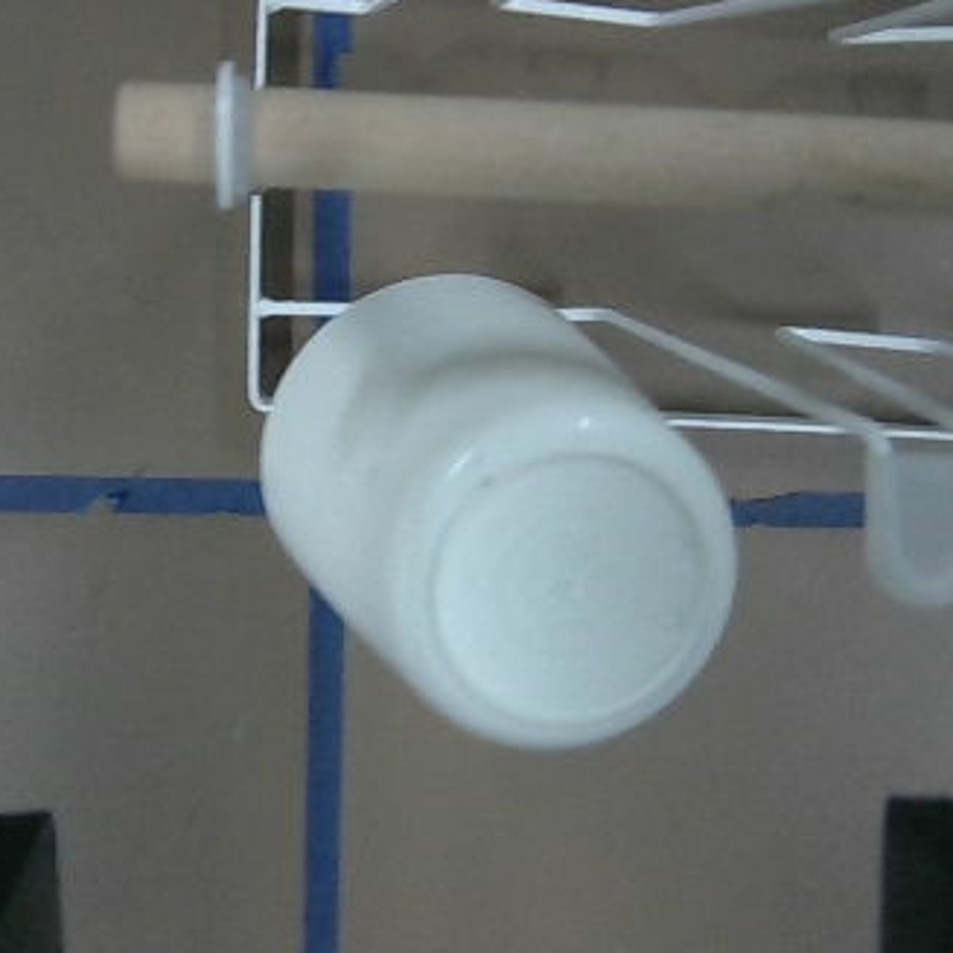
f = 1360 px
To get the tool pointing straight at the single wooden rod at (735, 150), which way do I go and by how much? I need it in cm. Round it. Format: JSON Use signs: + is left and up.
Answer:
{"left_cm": -4, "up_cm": 8}
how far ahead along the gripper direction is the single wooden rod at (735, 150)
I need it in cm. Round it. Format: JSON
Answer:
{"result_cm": 3}
